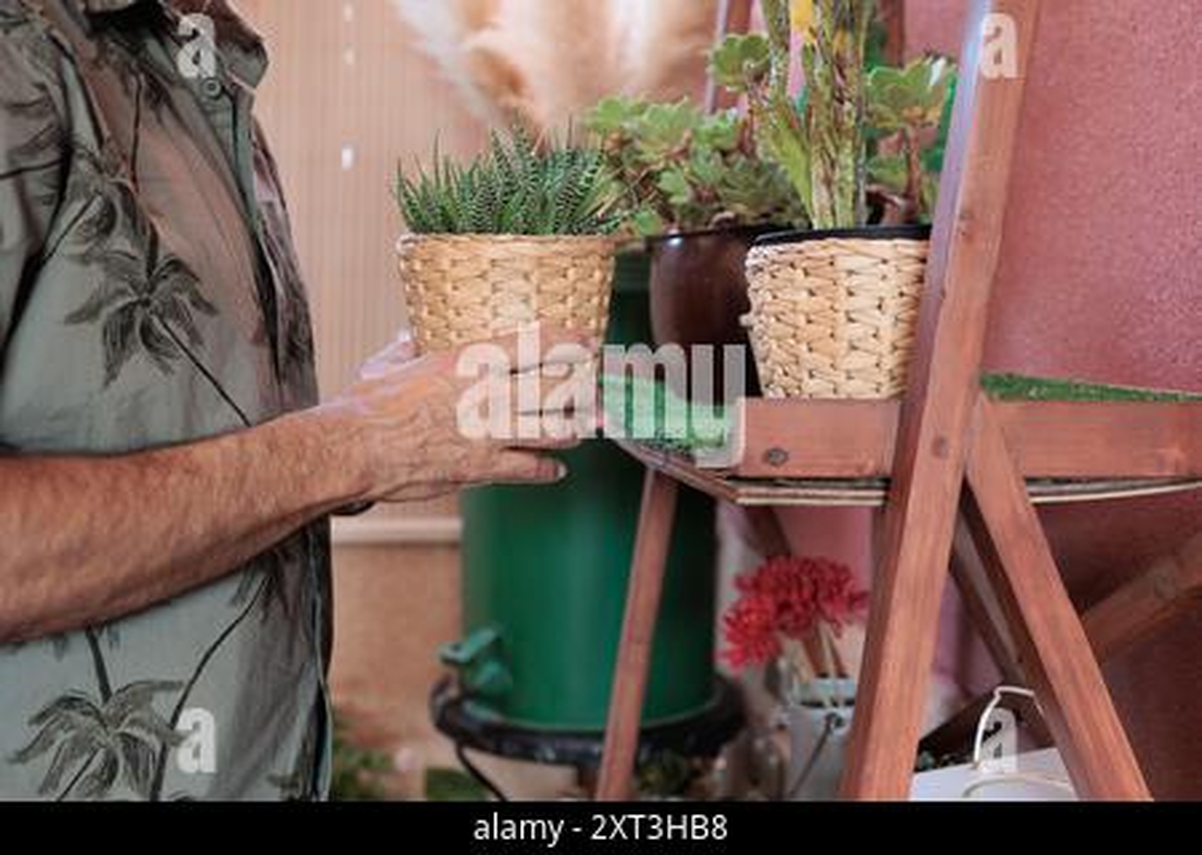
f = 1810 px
The distance from the camera to the wooden plank located at (1048, 621) comes out to 1.16 metres.
Of the wicker basket planter located at (503, 287) and the plant in brown pot located at (693, 212), the camera is closer to the wicker basket planter.
Taking depth into account, the plant in brown pot located at (693, 212) and the wooden plank located at (1048, 621) are 0.55 metres apart.
Measured from the camera, the brown ceramic pot located at (703, 289) is 1.51 metres away.
Along the camera's viewing axis, point (882, 460) is 1.18 metres out.
Along the camera's viewing axis, point (89, 134) is 1.20 metres out.
Point (476, 428) sits 1.28 metres from the camera.
